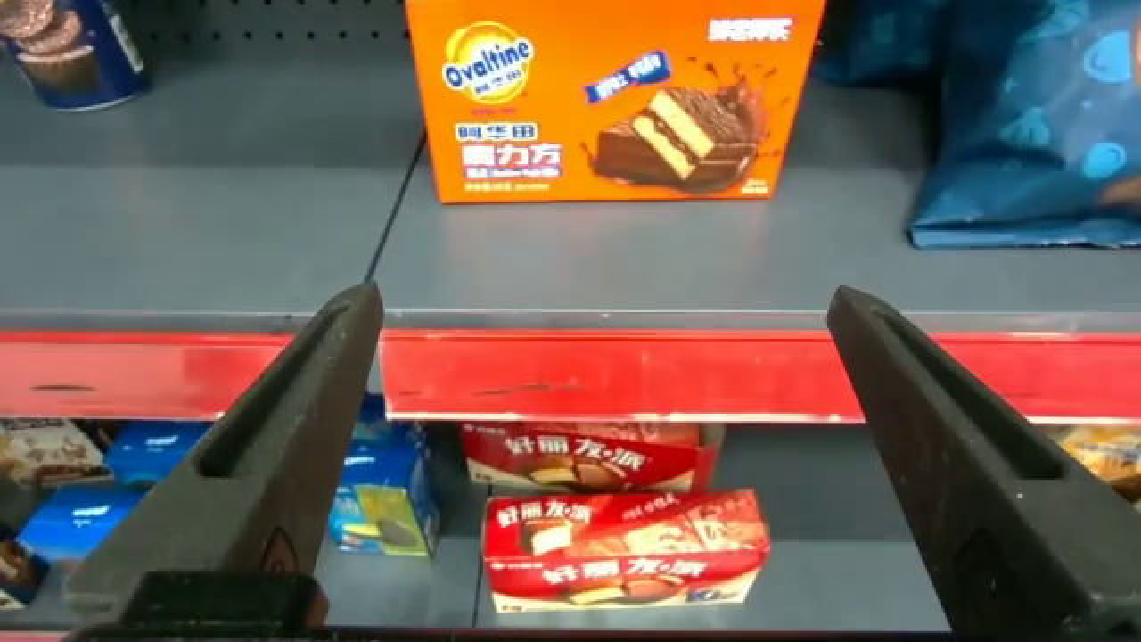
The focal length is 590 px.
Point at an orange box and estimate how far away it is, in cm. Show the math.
Pixel: (615, 98)
Edge pixels: (421, 101), (799, 101)
Apparent size = 799 - 421 = 378 px
Actual size ~ 17.9 cm
Depth = focal length * actual size / apparent size = 590 * 17.9 / 378 = 27.9 cm
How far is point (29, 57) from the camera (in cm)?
36.1
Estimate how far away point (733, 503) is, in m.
0.539
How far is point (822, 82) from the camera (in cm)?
42.7
